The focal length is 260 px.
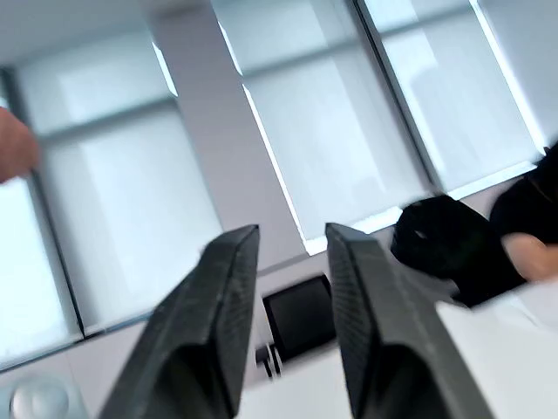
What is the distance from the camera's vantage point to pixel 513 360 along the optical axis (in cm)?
49.8

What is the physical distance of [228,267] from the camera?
6.7 centimetres

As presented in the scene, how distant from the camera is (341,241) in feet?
0.256

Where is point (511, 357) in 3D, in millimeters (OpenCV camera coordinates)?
(443, 258, 508)

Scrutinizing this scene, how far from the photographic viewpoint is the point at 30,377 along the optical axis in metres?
0.270

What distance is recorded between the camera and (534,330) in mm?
557

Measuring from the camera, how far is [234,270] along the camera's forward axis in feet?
0.221

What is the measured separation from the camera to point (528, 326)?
0.580 metres

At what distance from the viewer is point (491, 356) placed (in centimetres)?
53.3

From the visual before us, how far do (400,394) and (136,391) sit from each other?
2.21 inches

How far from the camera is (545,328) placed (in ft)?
1.807

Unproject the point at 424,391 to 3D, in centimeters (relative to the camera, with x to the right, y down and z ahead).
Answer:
(2.8, 3.4, 5.3)

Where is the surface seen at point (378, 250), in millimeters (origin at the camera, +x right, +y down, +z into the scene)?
(26, 7, 72)
